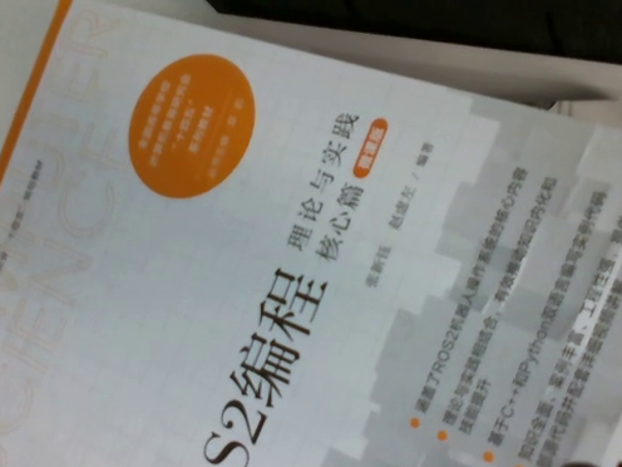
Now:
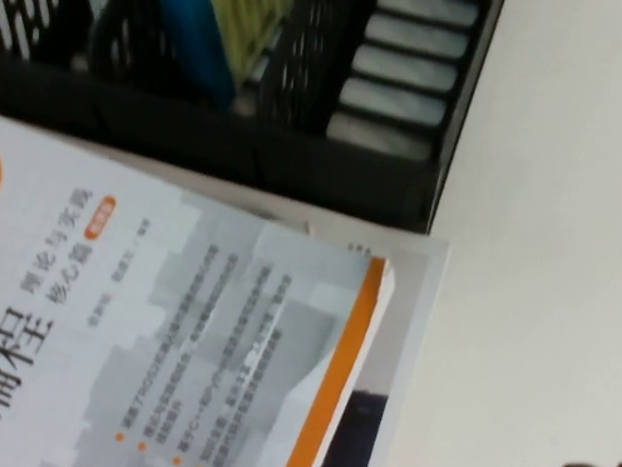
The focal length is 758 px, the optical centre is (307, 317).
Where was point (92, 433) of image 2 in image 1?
[382, 418]
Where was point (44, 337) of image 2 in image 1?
[318, 301]
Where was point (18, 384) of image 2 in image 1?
[296, 358]
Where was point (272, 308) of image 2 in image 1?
[611, 250]
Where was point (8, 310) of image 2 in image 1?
[277, 272]
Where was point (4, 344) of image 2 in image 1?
[277, 312]
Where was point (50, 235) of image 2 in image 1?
[315, 177]
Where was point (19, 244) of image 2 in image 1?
[282, 190]
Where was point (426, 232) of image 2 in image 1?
out of view
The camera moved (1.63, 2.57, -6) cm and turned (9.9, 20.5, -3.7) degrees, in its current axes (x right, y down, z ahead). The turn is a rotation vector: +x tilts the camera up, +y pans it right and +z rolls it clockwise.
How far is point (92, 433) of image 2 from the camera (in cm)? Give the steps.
Same point in image 1: (382, 418)
Lens distortion: small
With the camera's turn undone = (382, 418) rotated by (-9.9, -20.5, 3.7) degrees = (91, 559)
Shift in y = 559 − 433 = 126 px
Pixels from centre = 559 − 317 = 242 px
Depth = (focal length × move down − pixels from centre × move ahead) / shift = (758 × 2.57 − 242 × (-6)) / 126 = (1948.06 − (-1452)) / 126 = 3400.06 / 126 = 27.0 cm
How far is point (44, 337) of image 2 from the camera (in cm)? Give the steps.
Same point in image 1: (318, 301)
Lens distortion: small
With the camera's turn undone = (318, 301) rotated by (-9.9, -20.5, 3.7) degrees = (31, 429)
Shift in y = 429 − 337 = 92 px
Pixels from centre = 429 − 317 = 112 px
Depth = (focal length × move down − pixels from centre × move ahead) / shift = (758 × 2.57 − 112 × (-6)) / 92 = (1948.06 − (-672)) / 92 = 2620.06 / 92 = 28.5 cm
